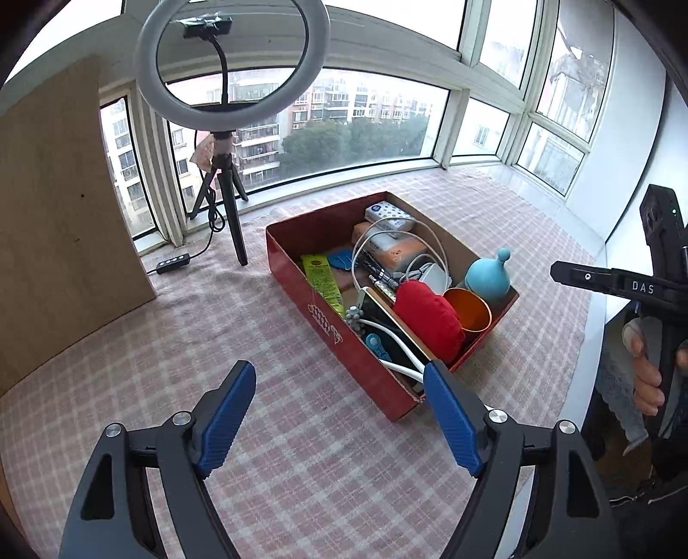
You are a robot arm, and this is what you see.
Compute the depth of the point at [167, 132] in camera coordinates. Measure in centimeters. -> 31.7 cm
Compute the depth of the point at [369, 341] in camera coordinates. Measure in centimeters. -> 32.4 cm
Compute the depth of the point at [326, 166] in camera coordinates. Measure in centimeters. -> 63.6 cm
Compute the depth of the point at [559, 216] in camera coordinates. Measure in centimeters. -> 83.3 cm
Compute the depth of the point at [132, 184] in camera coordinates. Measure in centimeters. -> 34.7 cm
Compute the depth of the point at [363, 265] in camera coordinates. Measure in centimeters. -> 43.5 cm
